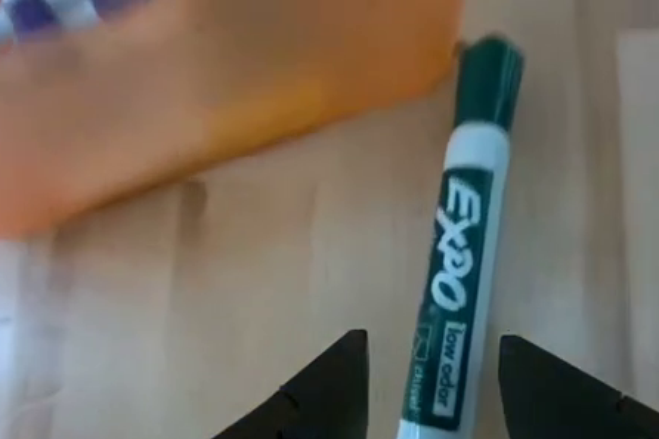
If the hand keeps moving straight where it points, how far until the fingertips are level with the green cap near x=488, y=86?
1.6 inches
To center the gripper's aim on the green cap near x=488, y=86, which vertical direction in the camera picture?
Up
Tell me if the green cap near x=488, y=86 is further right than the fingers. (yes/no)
Yes
